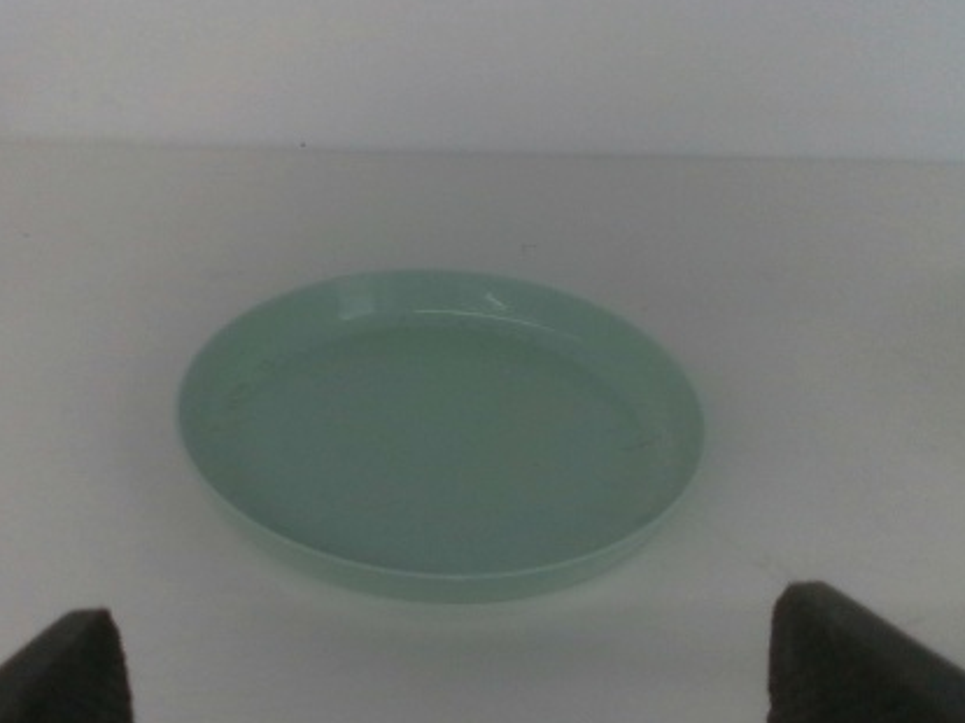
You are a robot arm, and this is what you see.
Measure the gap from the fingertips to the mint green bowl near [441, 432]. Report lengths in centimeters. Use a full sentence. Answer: Distance from the claw tips to the mint green bowl near [441, 432] is estimated at 26.1 cm.
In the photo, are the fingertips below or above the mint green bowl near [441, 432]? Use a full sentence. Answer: The fingertips appear below the mint green bowl near [441, 432] in the photo.
